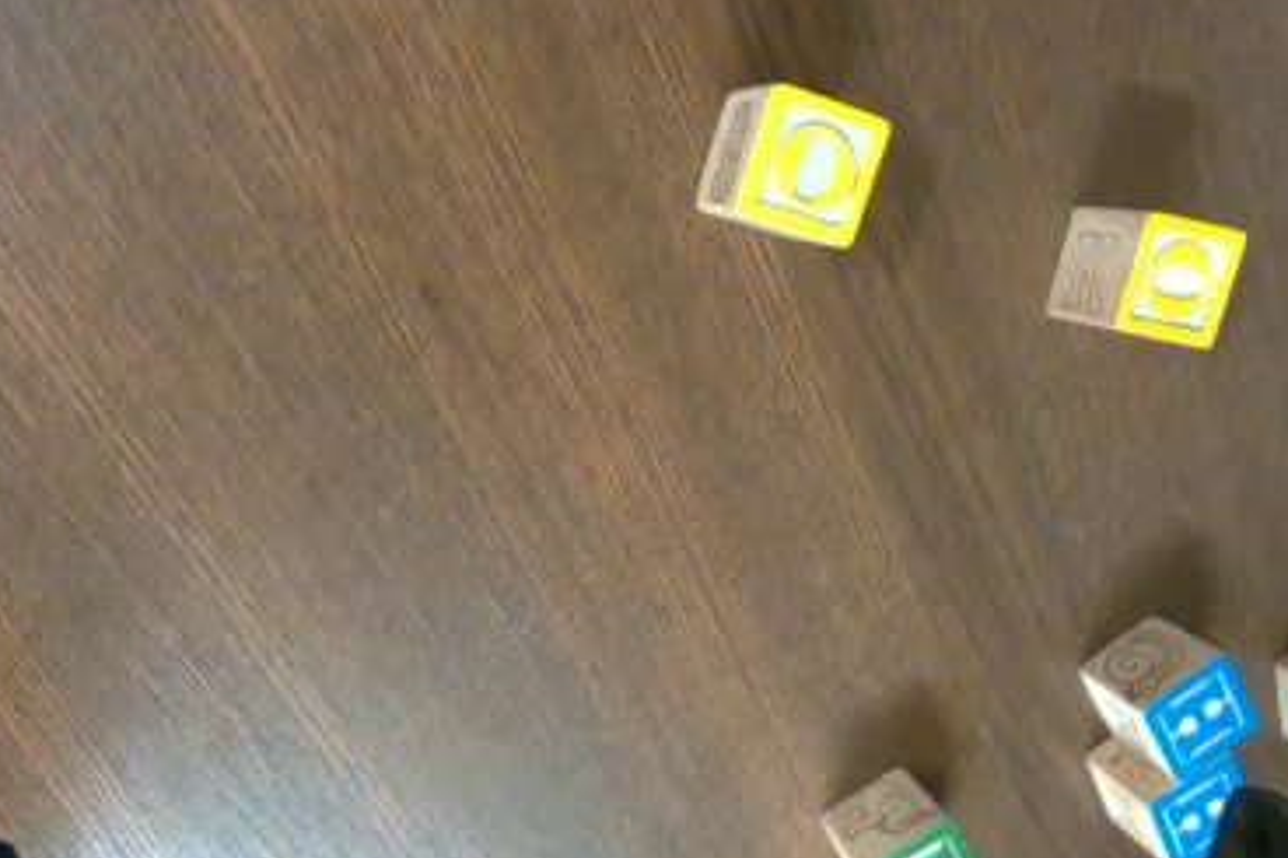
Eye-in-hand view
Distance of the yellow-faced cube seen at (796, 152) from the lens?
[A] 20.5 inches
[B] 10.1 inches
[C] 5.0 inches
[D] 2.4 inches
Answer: B
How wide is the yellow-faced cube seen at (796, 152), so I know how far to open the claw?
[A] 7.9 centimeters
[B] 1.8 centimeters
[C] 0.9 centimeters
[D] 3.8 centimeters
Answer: D
